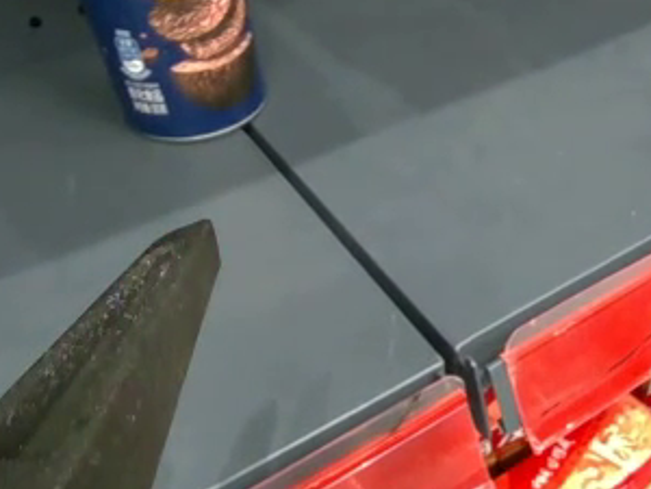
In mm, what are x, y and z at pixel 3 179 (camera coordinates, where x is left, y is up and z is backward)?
(127, 26, -312)

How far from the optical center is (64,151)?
0.321 m

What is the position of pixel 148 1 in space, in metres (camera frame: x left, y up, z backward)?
(0.061, 0.087, -0.275)

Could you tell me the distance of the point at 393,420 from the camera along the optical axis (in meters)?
0.206

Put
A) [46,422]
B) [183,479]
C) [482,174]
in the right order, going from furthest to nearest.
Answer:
[482,174] > [183,479] > [46,422]

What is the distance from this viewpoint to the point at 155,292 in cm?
11.1

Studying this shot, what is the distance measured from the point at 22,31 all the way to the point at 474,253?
0.911 feet

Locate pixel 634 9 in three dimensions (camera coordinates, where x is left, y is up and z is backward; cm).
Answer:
(-15.8, 12.0, -34.9)

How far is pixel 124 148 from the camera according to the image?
317 mm

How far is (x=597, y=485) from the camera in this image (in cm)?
50.8

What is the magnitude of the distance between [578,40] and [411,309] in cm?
18.3

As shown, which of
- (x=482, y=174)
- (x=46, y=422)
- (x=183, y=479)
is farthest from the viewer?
(x=482, y=174)

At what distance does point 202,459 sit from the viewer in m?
0.199

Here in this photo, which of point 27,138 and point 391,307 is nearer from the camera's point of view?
point 391,307

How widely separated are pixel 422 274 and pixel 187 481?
99 millimetres

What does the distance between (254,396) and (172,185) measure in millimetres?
112

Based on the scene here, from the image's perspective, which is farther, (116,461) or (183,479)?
(183,479)

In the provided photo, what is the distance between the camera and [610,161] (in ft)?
0.898

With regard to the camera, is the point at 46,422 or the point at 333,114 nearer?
the point at 46,422

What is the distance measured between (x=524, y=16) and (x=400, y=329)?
0.678ft

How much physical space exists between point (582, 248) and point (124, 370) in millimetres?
190

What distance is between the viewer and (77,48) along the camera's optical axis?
0.391m

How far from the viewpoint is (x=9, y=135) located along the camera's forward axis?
13.28 inches
